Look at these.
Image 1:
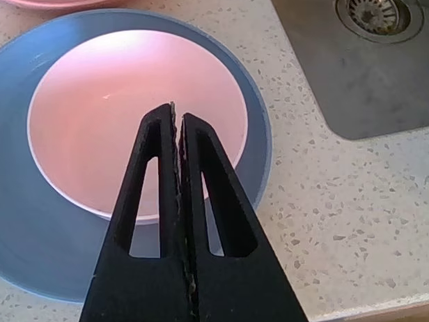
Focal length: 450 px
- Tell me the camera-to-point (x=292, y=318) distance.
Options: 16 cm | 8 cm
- 8 cm
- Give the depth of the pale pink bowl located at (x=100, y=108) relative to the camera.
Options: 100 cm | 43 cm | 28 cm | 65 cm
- 28 cm
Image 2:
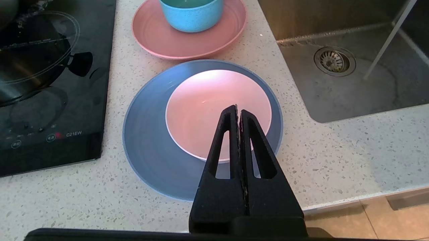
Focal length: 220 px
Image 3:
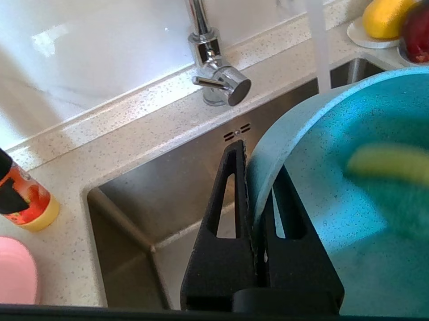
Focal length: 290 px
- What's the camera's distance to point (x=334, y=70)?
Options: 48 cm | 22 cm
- 48 cm
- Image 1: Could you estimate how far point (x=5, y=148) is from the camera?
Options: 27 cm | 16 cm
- 27 cm
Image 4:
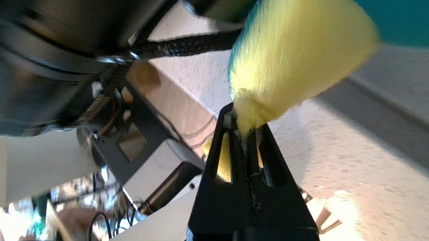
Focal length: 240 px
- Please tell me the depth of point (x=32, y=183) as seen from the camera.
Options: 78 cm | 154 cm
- 154 cm
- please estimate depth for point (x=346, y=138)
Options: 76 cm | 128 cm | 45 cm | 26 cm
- 26 cm
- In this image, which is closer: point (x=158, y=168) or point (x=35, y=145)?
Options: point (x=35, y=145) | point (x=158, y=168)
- point (x=158, y=168)
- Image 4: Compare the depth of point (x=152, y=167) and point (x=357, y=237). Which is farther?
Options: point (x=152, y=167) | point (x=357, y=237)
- point (x=152, y=167)
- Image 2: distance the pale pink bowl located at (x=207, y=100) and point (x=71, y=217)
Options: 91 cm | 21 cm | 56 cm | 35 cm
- 21 cm
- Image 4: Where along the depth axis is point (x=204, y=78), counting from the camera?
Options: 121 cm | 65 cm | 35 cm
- 35 cm
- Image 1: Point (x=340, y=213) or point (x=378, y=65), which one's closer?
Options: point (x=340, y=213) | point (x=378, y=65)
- point (x=340, y=213)
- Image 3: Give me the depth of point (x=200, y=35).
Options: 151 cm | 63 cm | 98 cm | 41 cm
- 41 cm
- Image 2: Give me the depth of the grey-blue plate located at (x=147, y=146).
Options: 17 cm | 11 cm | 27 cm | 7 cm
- 27 cm
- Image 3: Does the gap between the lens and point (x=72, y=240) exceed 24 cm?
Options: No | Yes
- Yes
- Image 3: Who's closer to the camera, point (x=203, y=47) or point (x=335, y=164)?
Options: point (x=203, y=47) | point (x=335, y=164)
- point (x=335, y=164)
